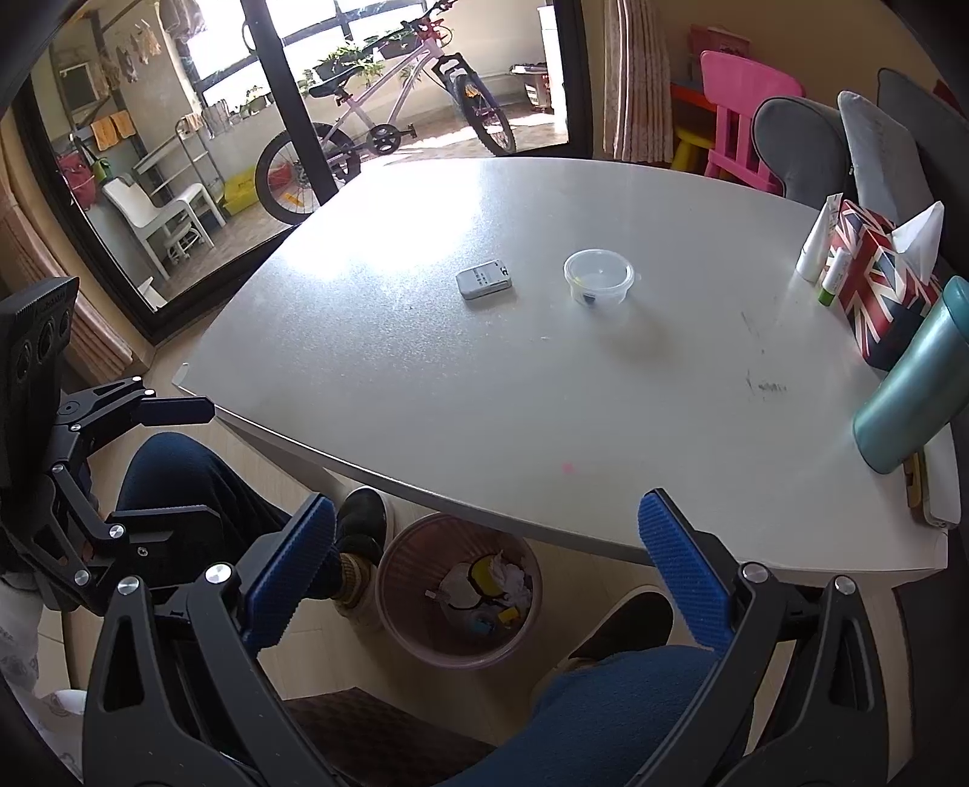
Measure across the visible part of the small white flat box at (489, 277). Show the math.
True size ≈ 4.8 cm
Edges: (458, 288), (507, 271)
Apparent size = √((507 - 458)² + (288 - 271)²) = 52 px
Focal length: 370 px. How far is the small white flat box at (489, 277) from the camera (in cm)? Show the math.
Depth = focal length · true size / apparent size = 370 · 4.8 / 52 = 34.2 cm
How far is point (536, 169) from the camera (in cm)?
48.7
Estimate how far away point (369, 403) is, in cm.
28.5
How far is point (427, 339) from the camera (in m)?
0.313
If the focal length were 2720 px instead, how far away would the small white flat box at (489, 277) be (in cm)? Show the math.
Depth = focal length · true size / apparent size = 2720 · 4.8 / 52 = 251.1 cm
